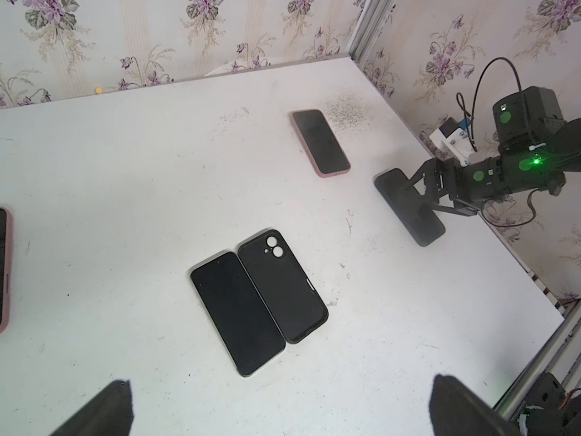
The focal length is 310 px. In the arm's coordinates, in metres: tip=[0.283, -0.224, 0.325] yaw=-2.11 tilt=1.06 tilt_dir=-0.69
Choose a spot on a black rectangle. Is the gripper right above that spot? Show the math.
Black rectangle: at (251, 336)
Spot straight below the gripper: (213, 420)
Error right in the image ≈ 0.038 m
Error up in the image ≈ 0.087 m
Image right, in the arm's axes = (cos(yaw), sin(yaw)) = (cos(-2.11), sin(-2.11)) = (-0.513, -0.858)
Image up, in the arm's axes = (-sin(yaw), cos(yaw)) = (0.858, -0.513)
Move = error right × image right + error up × image up = 0.038 × (-0.513, -0.858) + 0.087 × (0.858, -0.513) = (0.055, -0.077) m
Goal = tip + move = (0.283, -0.224) + (0.055, -0.077) = (0.338, -0.301) m
Distance to move = √(0.055² + (-0.077)²) = 0.095 m
Lined up (within 0.02 m)? 0.095 ≥ 0.02, so no
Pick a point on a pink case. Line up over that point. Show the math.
Pink case: at (8, 251)
Spot straight below the gripper: (213, 420)
Error right in the image ≈ -0.263 m
Error up in the image ≈ 0.161 m
Image right, in the arm's axes = (cos(yaw), sin(yaw)) = (cos(-2.11), sin(-2.11)) = (-0.513, -0.858)
Image up, in the arm's axes = (-sin(yaw), cos(yaw)) = (0.858, -0.513)
Move = error right × image right + error up × image up = -0.263 × (-0.513, -0.858) + 0.161 × (0.858, -0.513) = (0.273, 0.143) m
Goal = tip + move = (0.283, -0.224) + (0.273, 0.143) = (0.556, -0.081) m
Distance to move = √(0.273² + 0.143²) = 0.308 m
Lined up already (within 0.02 m)? 0.308 ≥ 0.02, so no
